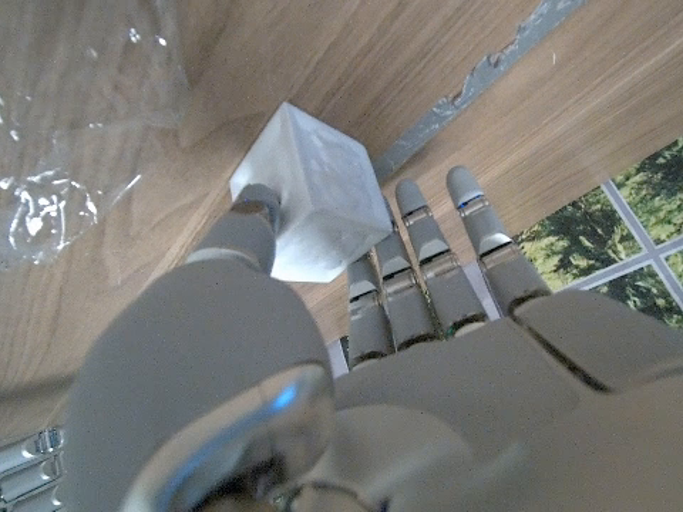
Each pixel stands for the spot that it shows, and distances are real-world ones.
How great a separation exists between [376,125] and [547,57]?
0.095 metres

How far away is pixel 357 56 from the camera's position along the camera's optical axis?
132 mm

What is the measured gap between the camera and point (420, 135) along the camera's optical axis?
0.181m

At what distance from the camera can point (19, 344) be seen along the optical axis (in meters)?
0.258

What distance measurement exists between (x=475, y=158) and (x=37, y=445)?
40.9 centimetres

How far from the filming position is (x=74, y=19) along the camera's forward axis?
103mm

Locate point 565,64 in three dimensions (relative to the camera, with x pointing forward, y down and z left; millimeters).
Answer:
(164, -96, -123)

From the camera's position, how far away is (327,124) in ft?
0.517

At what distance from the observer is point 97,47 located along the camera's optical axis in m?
0.110

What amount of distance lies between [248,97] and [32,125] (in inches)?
2.91

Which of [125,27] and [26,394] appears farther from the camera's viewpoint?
[26,394]

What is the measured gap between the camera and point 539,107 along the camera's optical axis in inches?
7.39

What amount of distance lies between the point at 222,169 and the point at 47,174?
0.065 metres

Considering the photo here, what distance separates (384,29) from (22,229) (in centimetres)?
18.3

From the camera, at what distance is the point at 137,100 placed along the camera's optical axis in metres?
0.126

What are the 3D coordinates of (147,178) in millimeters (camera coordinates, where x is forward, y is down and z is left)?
(159, -33, 89)

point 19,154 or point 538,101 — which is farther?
point 538,101

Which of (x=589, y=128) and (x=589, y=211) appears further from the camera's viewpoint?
(x=589, y=211)

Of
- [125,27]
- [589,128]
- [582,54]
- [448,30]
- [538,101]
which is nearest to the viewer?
[125,27]

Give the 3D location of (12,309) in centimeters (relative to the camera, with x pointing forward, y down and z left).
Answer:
(21.8, 3.1, 20.1)

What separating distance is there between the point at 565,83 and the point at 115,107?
8.82 inches

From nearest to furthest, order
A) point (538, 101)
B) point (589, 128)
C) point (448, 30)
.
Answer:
point (448, 30)
point (538, 101)
point (589, 128)

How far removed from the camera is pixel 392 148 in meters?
0.184
